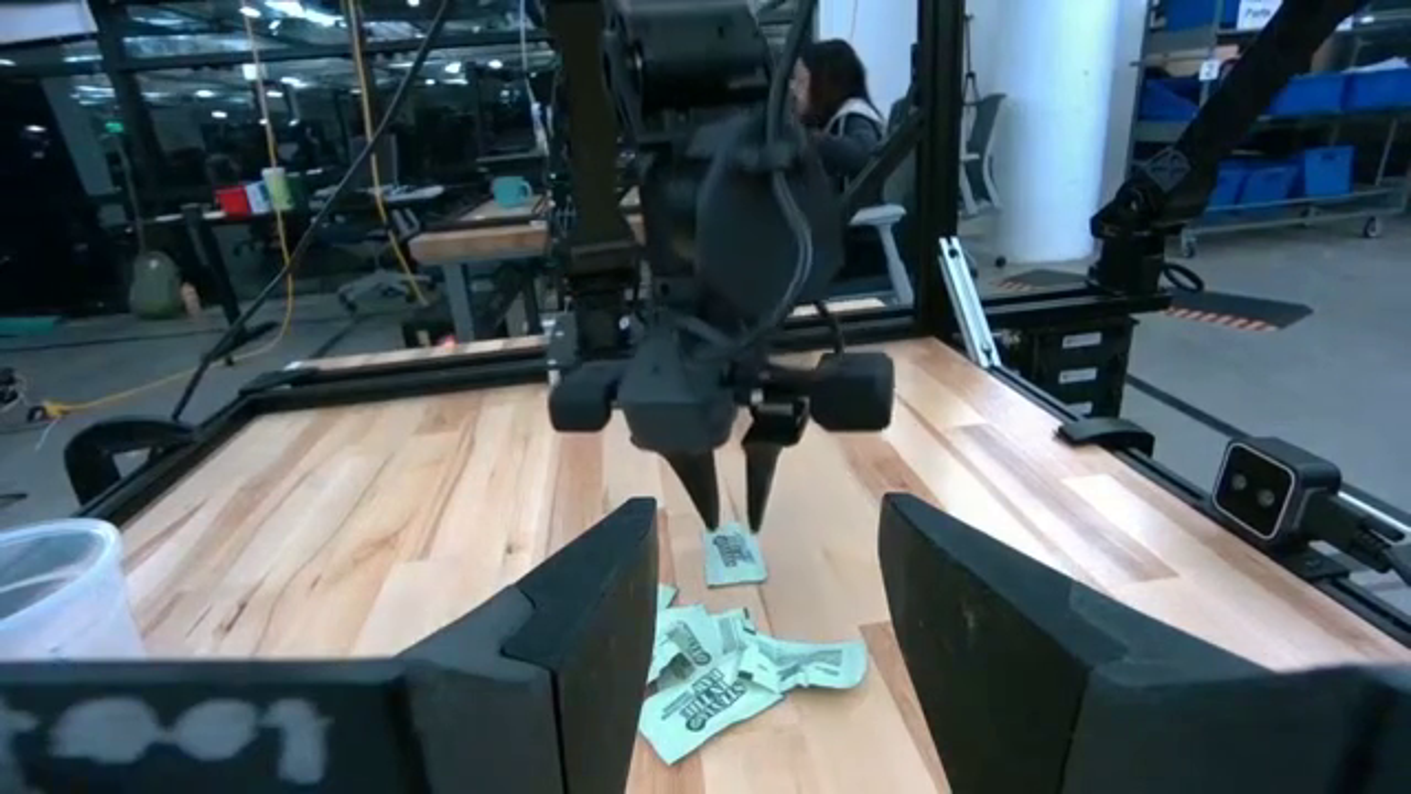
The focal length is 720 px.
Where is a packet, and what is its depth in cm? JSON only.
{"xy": [737, 559], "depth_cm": 42.5}
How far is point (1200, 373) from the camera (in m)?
2.833
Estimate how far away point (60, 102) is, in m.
3.965
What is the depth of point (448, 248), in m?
1.763
